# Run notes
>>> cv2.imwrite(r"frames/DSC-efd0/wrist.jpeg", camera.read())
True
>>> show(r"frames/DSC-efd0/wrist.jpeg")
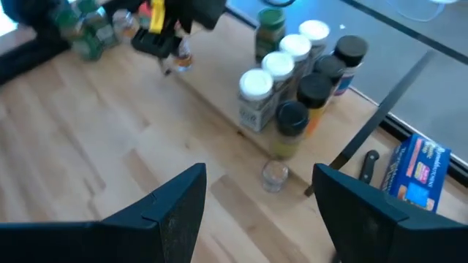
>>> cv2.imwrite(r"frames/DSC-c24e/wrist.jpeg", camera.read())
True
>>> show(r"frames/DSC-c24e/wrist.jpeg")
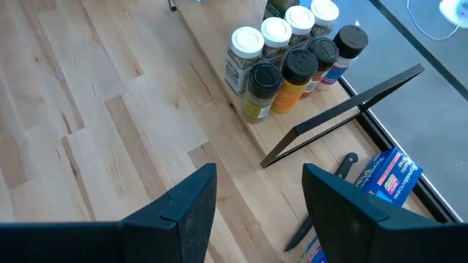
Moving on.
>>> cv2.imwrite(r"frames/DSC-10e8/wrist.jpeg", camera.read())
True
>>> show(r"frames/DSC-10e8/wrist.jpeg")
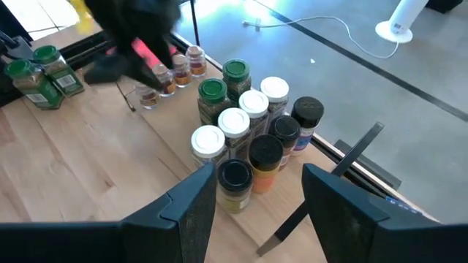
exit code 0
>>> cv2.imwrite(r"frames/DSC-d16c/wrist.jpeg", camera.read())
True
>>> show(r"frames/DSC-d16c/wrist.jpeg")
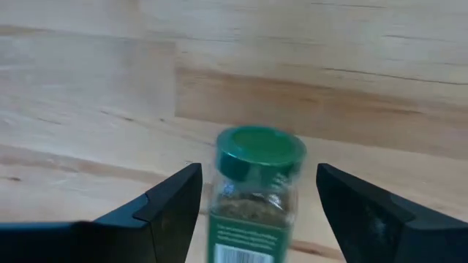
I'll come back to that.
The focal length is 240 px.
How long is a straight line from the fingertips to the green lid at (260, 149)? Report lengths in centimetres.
1.2
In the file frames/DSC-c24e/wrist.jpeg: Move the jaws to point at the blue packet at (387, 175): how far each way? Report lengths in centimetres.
22.7 to the right and 14.1 down
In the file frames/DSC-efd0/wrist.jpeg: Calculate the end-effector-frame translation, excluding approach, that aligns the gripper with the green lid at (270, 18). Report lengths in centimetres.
4.1 to the right and 9.4 up
